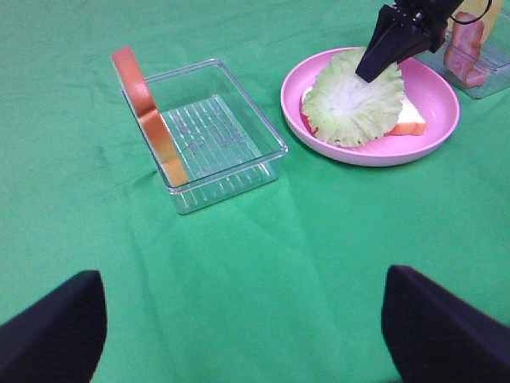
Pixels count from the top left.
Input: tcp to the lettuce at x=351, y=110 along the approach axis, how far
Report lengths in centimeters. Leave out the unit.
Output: 38.5
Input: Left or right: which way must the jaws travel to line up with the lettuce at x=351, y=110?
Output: right
